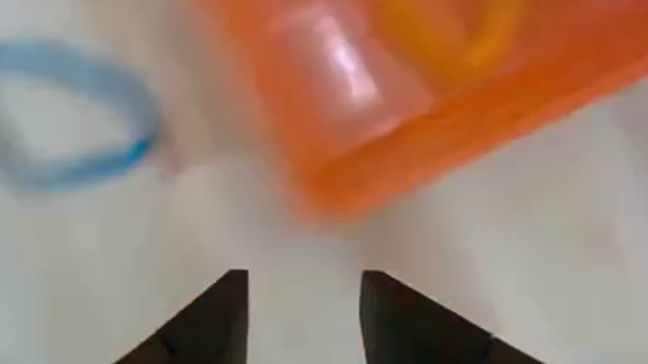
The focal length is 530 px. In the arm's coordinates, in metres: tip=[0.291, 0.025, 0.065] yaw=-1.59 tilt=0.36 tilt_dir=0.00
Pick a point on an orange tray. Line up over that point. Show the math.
Orange tray: at (434, 25)
Spot straight below the gripper: (287, 255)
Offset right in the image ~ 0.051 m
Offset up in the image ~ 0.082 m
Image right, in the arm's axes = (cos(yaw), sin(yaw)) = (cos(-1.59), sin(-1.59)) = (-0.019, -1.000)
Image up, in the arm's axes = (-sin(yaw), cos(yaw)) = (1.000, -0.019)
Move = offset right * image right + offset up * image up = 0.051 * (-0.019, -1.000) + 0.082 * (1.000, -0.019) = (0.081, -0.053) m
Goal = tip + move = (0.291, 0.025) + (0.081, -0.053) = (0.372, -0.028) m
Distance to move = sqrt(0.081**2 + (-0.053)**2) = 0.097 m
Lined up to begin with (within 0.02 m)? 0.097 >= 0.02, so no
